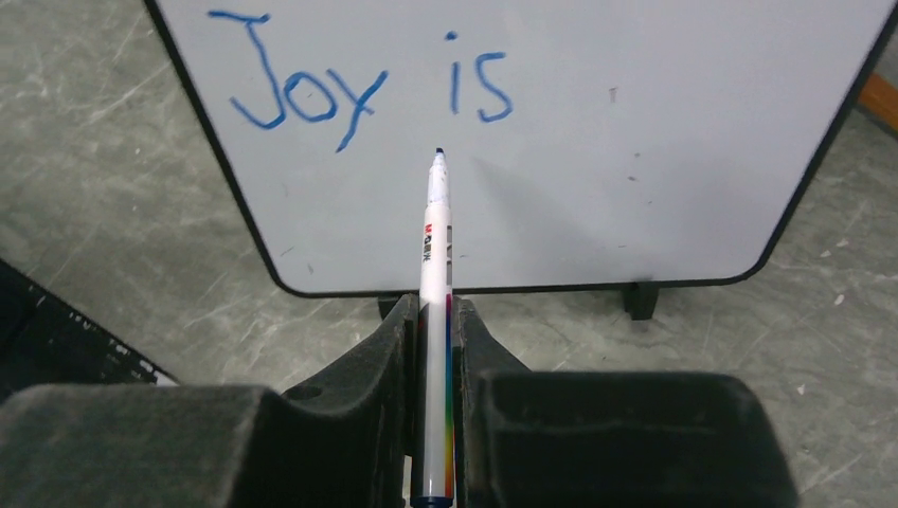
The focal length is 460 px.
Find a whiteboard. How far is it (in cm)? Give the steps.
Position in the image: (628, 116)
Edge pixels: (213, 147), (820, 147)
Span in the image = 820 − 213 = 607 px
Real span ≈ 29.1 cm
Depth = focal length × real span ÷ span in the image = 460 × 29.1 ÷ 607 = 22.1 cm
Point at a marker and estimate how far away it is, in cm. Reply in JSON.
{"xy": [434, 429], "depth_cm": 10.7}
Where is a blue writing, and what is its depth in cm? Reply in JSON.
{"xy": [497, 55], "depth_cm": 19.0}
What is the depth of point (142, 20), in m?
0.36
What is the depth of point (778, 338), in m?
0.30
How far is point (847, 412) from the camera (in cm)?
29.6
